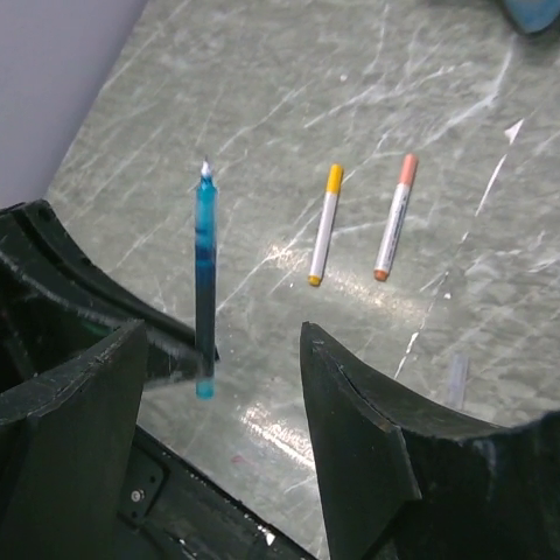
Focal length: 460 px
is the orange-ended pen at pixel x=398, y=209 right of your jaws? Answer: Yes.
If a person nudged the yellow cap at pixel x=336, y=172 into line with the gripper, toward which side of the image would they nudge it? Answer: Left.
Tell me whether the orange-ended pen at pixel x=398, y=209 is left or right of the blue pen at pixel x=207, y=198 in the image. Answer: Right.
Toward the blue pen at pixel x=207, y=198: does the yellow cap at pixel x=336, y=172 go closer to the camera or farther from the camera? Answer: Closer.
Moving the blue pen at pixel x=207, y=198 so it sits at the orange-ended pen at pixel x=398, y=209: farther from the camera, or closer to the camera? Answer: Farther.
